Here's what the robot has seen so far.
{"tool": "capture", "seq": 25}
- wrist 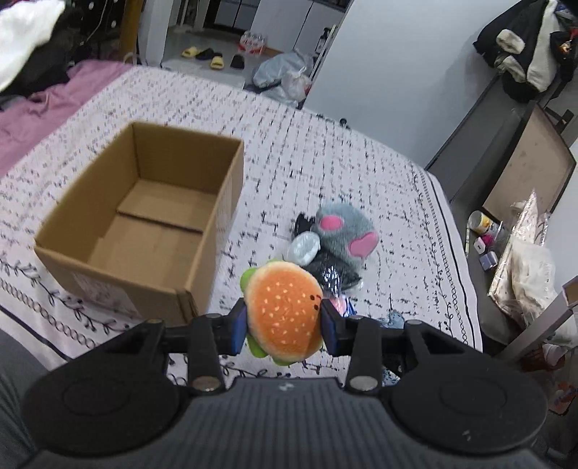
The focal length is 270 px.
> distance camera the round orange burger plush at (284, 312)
13.4 cm
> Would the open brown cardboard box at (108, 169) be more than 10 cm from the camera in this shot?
yes
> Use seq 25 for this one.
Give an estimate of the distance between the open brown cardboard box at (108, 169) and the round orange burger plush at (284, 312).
26.0 cm
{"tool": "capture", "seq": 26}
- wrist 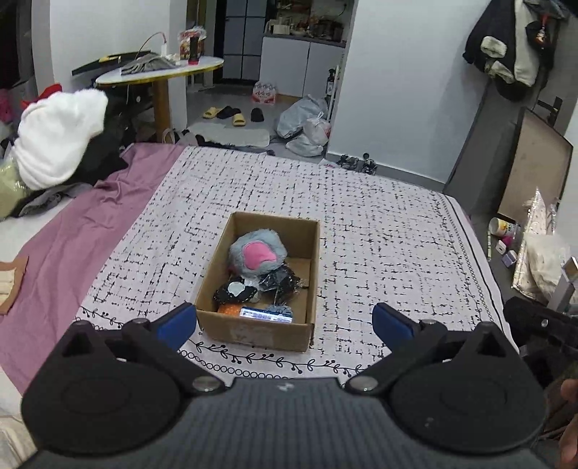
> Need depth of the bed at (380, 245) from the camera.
57.6 cm
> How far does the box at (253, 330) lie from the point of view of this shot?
32.4 cm
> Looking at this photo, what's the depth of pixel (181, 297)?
41.6 cm
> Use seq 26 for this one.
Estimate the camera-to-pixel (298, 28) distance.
216.8 cm
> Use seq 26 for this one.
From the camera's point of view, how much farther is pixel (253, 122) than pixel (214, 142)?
44.1 cm
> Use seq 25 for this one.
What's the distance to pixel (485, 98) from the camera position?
105.9 cm
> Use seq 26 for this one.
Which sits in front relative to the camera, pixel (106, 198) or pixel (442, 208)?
pixel (106, 198)
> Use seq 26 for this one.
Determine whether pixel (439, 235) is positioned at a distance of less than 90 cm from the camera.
yes
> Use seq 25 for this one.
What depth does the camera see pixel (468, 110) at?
119.9 cm
